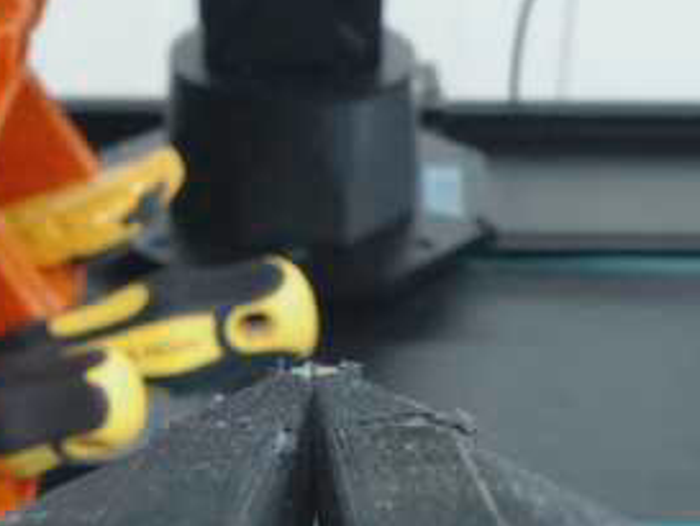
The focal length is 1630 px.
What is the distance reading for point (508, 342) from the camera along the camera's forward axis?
2.327 feet

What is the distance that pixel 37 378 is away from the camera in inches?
18.52

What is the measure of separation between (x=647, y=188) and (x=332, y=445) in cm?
78.3

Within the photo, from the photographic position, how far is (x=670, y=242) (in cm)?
78.4

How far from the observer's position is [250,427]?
106mm

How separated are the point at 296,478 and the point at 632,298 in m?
0.66

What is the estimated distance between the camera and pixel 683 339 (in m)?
0.72

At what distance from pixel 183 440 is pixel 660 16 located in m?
1.79

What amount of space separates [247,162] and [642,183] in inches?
10.39

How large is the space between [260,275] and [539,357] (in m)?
0.20

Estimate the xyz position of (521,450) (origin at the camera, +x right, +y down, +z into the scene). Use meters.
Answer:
(0.067, 0.073, 0.634)

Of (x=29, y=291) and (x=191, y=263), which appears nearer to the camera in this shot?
(x=29, y=291)

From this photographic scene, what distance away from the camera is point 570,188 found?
86.2cm

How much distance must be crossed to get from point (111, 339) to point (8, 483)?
5.3 cm

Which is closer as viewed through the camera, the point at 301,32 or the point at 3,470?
the point at 3,470

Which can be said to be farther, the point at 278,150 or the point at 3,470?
the point at 278,150

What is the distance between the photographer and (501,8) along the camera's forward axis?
179.2 cm

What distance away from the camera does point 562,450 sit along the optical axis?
0.64 metres

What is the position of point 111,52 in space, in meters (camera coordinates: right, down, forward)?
(-0.254, -0.224, 1.750)

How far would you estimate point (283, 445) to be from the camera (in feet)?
0.33

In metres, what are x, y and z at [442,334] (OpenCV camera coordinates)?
(0.040, 0.031, 0.714)
